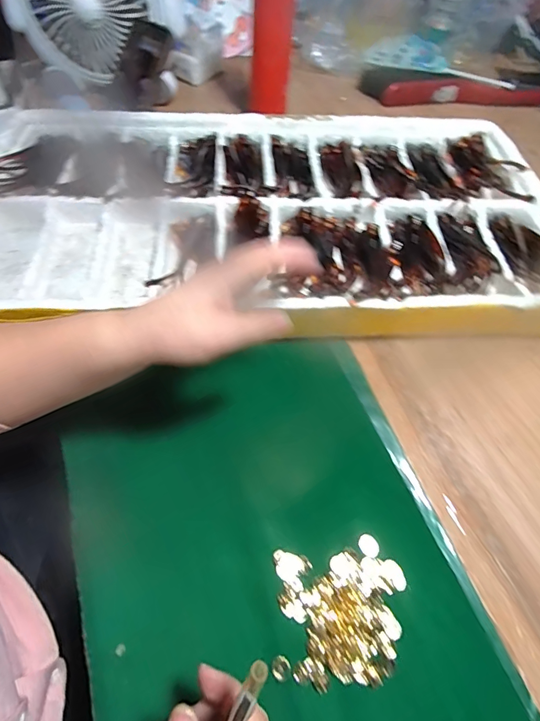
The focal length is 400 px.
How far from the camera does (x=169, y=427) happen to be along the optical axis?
38.7 centimetres

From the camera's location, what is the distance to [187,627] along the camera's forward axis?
310 mm

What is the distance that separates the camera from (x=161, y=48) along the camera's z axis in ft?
1.826

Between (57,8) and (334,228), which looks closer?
(334,228)

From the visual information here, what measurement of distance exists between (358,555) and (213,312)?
230mm

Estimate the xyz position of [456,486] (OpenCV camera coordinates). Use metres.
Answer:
(0.171, 0.114, 0.376)

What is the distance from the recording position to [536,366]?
0.445m

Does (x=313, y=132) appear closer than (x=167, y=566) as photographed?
No

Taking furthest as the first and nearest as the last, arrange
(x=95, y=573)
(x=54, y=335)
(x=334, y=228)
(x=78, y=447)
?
(x=334, y=228)
(x=78, y=447)
(x=95, y=573)
(x=54, y=335)

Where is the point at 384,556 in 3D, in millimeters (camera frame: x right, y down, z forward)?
(93, 158, 337)

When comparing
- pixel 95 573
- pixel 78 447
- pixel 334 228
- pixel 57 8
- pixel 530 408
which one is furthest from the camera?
pixel 57 8

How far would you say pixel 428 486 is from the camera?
37.5 cm

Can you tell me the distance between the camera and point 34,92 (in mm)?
688

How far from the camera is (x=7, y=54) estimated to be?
0.853m

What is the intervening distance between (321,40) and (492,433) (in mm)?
797

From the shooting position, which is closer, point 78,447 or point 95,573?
point 95,573

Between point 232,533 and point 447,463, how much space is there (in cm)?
20.8

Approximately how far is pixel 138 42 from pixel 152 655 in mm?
745

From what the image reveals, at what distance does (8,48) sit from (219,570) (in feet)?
3.730

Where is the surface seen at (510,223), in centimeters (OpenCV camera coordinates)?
(31.1, -18.0, 50.8)

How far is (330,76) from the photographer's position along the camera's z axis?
2.473 feet

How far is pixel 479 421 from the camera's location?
41.1 centimetres

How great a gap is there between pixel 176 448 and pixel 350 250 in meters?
0.293
